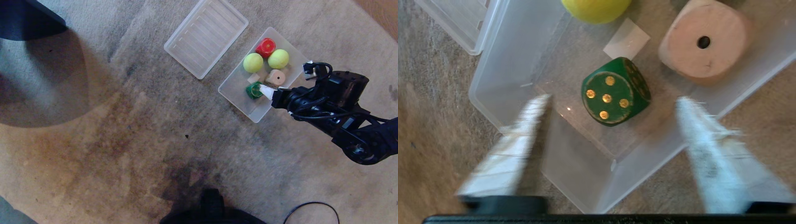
which of the green die at (614, 94) and point (541, 69) does the camera see from farther away
[A] point (541, 69) [B] the green die at (614, 94)
Answer: A
In three-dimensional space, how far apart are the green die at (614, 94) and point (453, 118)?
[A] 0.507 meters [B] 0.356 meters
Answer: B
From the camera's point of view, which is nearer: point (551, 195) or point (630, 112)?
[A] point (630, 112) [B] point (551, 195)
Answer: A
Tell me the distance between point (551, 195) and point (541, 69).
[A] 0.047 meters [B] 0.097 meters [C] 0.199 meters [D] 0.409 meters
Answer: C
